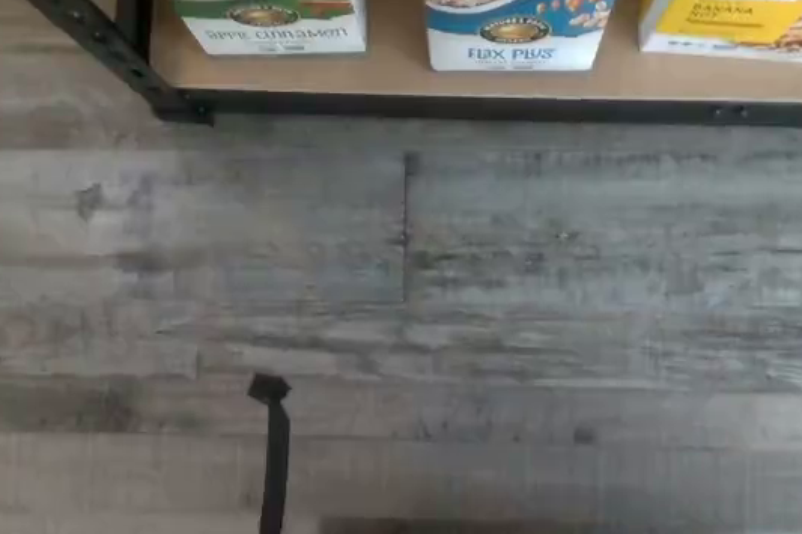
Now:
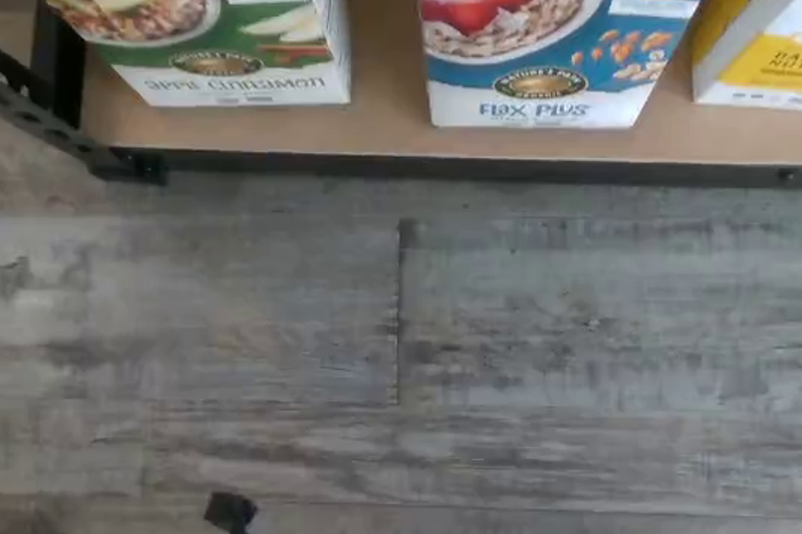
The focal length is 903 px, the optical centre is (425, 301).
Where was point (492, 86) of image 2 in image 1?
[477, 32]
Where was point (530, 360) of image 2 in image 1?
[511, 266]
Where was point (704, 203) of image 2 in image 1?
[654, 138]
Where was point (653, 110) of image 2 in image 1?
[605, 55]
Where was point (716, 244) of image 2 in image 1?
[663, 171]
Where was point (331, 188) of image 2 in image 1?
[349, 127]
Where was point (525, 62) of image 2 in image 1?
[502, 12]
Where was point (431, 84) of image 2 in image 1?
[429, 32]
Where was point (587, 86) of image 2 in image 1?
[550, 32]
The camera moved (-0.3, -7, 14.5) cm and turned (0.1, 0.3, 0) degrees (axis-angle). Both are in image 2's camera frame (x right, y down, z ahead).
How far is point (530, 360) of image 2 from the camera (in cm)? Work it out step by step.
In image 1: (511, 266)
Lens distortion: small
With the camera's turn undone = (511, 266) rotated by (-0.1, -0.3, 0) degrees = (506, 268)
Disparity in y = 268 - 360 = -92 px
Pixels from centre = 268 - 301 = -33 px
Depth = (focal length * move down - pixels from centre * move ahead) / disparity = (903 * (-7) - (-33) * 14.5) / (-92) = (-6321 - (-478.5)) / (-92) = -5842.5 / (-92) = 63.5 cm
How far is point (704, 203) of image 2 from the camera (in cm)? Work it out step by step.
In image 1: (654, 138)
Lens distortion: small
With the camera's turn undone = (654, 138) rotated by (-0.1, -0.3, 0) degrees = (649, 140)
Disparity in y = 140 - 203 = -63 px
Pixels from centre = 140 - 301 = -161 px
Depth = (focal length * move down - pixels from centre * move ahead) / disparity = (903 * (-7) - (-161) * 14.5) / (-63) = (-6321 - (-2334.5)) / (-63) = -3986.5 / (-63) = 63.3 cm
